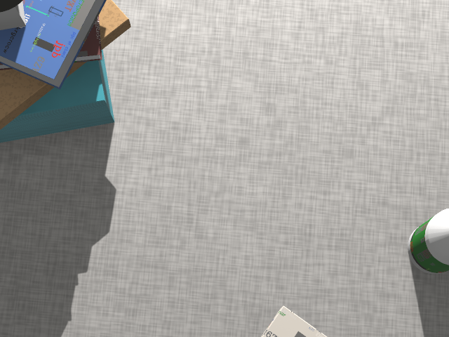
- What's the length of the vector from the spot at <72, 78> to the spot at <16, 69>?
A: 3.6cm
B: 6.9cm
- B
- Checking: how far is the spot at <16, 69> from my camera right now?
A: 143.6cm
B: 93.2cm
- B
- The spot at <93, 36> closer than the spot at <210, 3>?
A: Yes
B: No
- A
